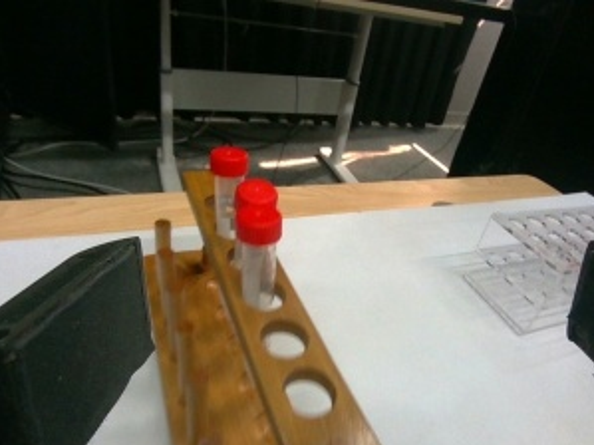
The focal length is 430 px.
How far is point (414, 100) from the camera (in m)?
2.530
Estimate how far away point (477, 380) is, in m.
0.310
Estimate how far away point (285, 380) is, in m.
0.182
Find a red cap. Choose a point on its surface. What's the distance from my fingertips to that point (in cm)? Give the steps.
Where the fingertips would meet: pixel (354, 268), depth ≈ 11.4 cm
Red cap: pixel (257, 219), depth ≈ 19.0 cm
Forward = object depth − fingertip depth = 19.0 − 11.4 = 7.6 cm
Right of the fingertips ≈ -3.6 cm
Down from the fingertips ≈ -1.6 cm
Distance = √(forward² + right² + down²) = √(7.6² + (-3.6)² + (-1.6)²) = 8.6 cm
